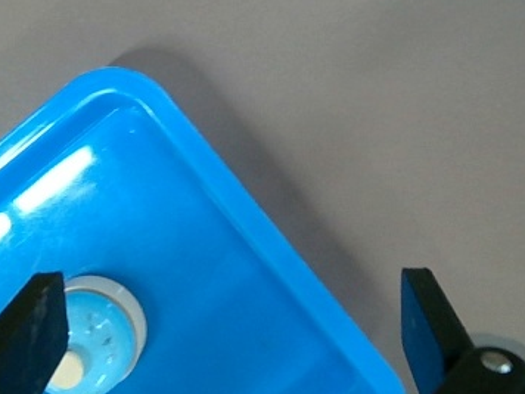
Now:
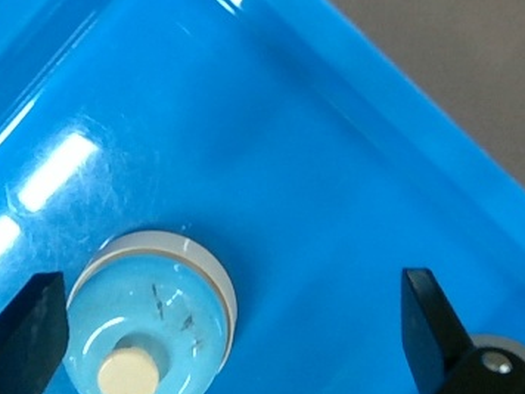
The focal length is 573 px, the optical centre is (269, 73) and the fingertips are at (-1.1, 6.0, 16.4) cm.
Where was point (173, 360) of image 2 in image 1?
[93, 364]
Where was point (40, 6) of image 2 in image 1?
[43, 136]
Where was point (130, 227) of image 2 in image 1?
[83, 271]
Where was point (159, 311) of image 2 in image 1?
[90, 331]
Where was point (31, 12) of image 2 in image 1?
[37, 138]
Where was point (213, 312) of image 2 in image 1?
[126, 336]
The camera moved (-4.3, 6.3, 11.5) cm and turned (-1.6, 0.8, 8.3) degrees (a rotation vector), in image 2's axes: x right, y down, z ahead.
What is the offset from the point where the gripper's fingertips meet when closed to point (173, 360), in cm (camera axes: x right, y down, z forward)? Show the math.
In image 1: (93, 364)
Lens distortion: small
With the camera's turn undone = (93, 364) rotated by (1.6, -0.8, -8.3) degrees = (129, 368)
Disparity in x = 129 - 173 = -44 px
Pixels from centre = 129 - 269 = -140 px
Depth = (focal length * move right - pixels from centre * move ahead) / disparity = (573 * (-4.3) - (-140) * 11.5) / (-44) = (-2463.9 - (-1610)) / (-44) = -853.9 / (-44) = 19.4 cm
Right of the camera = (x - centre x) * depth / focal length = (173 - 269) * 19.4 / 573 = -3.3 cm
Down from the camera = (y - centre y) * depth / focal length = (360 - 73) * 19.4 / 573 = 9.7 cm
From the fingertips = (right, down, depth) - fingertips = (-3.3, 9.7, 19.4) - (-1.1, 6.0, 16.4) = (-2.2, 3.7, 3.0) cm
Between the fingers? no
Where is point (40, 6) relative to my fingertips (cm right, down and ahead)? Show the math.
In image 1: (43, 136)
Lens distortion: small
With the camera's turn undone = (43, 136) rotated by (1.6, -0.8, -8.3) degrees = (45, 153)
Disparity in y = 153 - 6 = 147 px
Pixels from centre = 153 - 73 = 80 px
Depth = (focal length * move down - pixels from centre * move ahead) / disparity = (573 * 6.3 - 80 * 11.5) / 147 = (3609.9 - 920) / 147 = 2689.9 / 147 = 18.3 cm
Right of the camera = (x - centre x) * depth / focal length = (40 - 269) * 18.3 / 573 = -7.3 cm
Down from the camera = (y - centre y) * depth / focal length = (6 - 73) * 18.3 / 573 = -2.1 cm
From the fingertips = (right, down, depth) - fingertips = (-7.3, -2.1, 18.3) - (-1.1, 6.0, 16.4) = (-6.2, -8.1, 1.9) cm
Between the fingers? no
